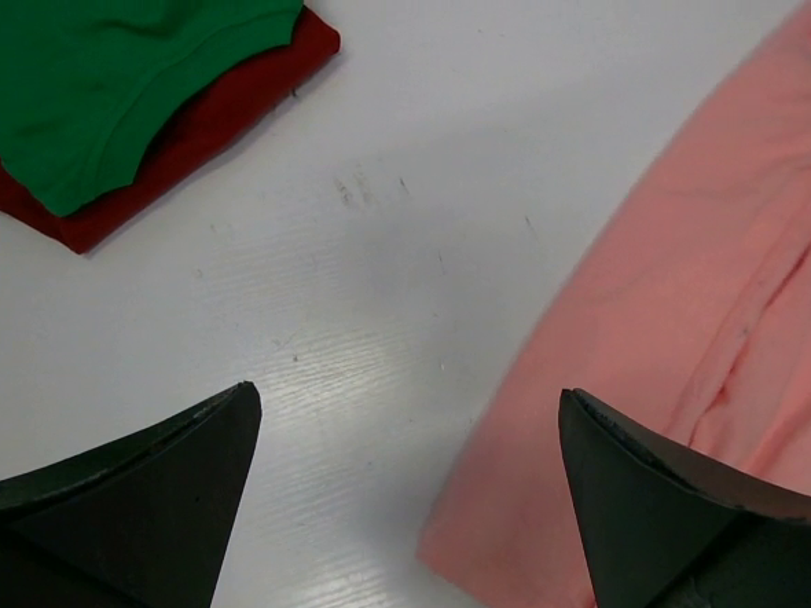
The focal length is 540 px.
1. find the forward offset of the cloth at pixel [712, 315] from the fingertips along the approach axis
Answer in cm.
15.1 cm
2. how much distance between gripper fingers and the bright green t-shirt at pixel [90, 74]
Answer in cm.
27.9 cm
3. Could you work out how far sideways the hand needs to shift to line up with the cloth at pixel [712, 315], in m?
0.188 m right
